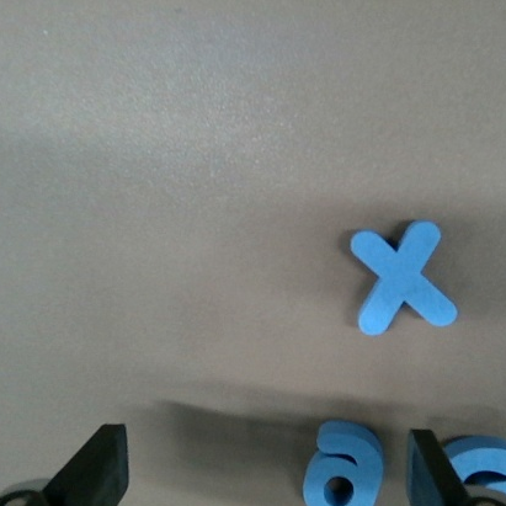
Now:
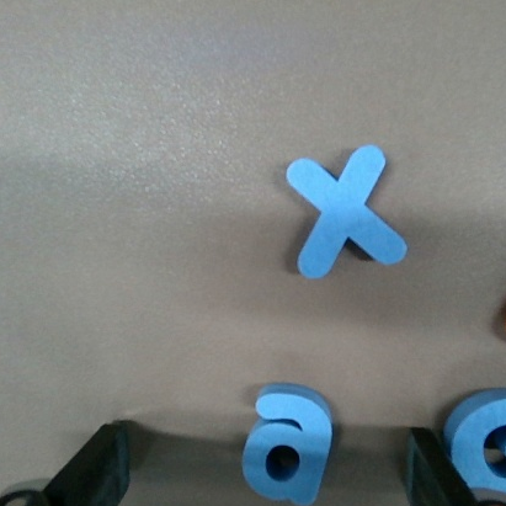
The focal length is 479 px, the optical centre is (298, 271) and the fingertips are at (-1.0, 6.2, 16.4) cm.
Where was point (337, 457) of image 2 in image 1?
[387, 490]
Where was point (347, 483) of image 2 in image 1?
out of view
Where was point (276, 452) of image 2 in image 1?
[334, 481]
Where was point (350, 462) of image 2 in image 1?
[397, 494]
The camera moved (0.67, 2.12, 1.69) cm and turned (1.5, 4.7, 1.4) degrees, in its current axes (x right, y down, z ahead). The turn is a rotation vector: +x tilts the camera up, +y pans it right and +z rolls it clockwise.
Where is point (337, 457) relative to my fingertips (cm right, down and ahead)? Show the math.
In image 1: (387, 490)
Lens distortion: small
With the camera's turn undone = (387, 490) rotated by (-1.5, -4.7, -1.4) degrees = (353, 501)
Parallax in y = 501 − 457 = 44 px
Pixels from centre = 501 − 271 = 230 px
Depth = (focal length × move down − pixels from centre × move ahead) ÷ parallax = (479 × 2.12 − 230 × 1.69) ÷ 44 = (1015.48 − 388.7) ÷ 44 = 626.78 ÷ 44 = 14.2 cm
Right of the camera = (x − centre x) × depth ÷ focal length = (337 − 298) × 14.2 ÷ 479 = 1.2 cm
Down from the camera = (y − centre y) × depth ÷ focal length = (457 − 271) × 14.2 ÷ 479 = 5.5 cm
Offset = (right, down, depth) − fingertips = (1.2, 5.5, 14.2) − (-1.0, 6.2, 16.4) = (2.2, -0.7, -2.2) cm
Between the fingers? maybe
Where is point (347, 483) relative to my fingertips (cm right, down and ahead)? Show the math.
In image 1: out of view, so can't triangulate
Depth ≈ 14.6 cm
Right of the camera = (x − centre x) × depth ÷ focal length = (347 − 298) × 14.6 ÷ 479 = 1.5 cm
Down from the camera = (y − centre y) × depth ÷ focal length = (483 − 271) × 14.6 ÷ 479 = 6.5 cm
Offset = (right, down, depth) − fingertips = (1.5, 6.5, 14.6) − (-1.0, 6.2, 16.4) = (2.5, 0.3, -1.8) cm
Between the fingers? maybe
